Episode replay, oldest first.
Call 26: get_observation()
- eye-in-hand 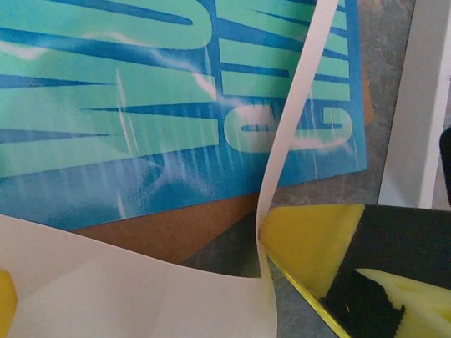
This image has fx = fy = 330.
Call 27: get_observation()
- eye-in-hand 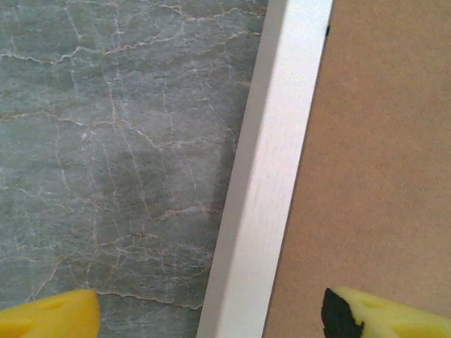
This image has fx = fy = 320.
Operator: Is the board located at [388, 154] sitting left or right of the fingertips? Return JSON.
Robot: {"result": "right"}
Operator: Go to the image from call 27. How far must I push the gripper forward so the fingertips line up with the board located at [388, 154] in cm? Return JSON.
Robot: {"result_cm": 7.2}
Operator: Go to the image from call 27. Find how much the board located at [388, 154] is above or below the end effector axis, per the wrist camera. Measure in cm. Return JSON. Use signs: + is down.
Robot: {"down_cm": -2.1}
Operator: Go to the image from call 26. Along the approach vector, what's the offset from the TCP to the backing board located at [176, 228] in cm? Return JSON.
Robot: {"result_cm": 3.6}
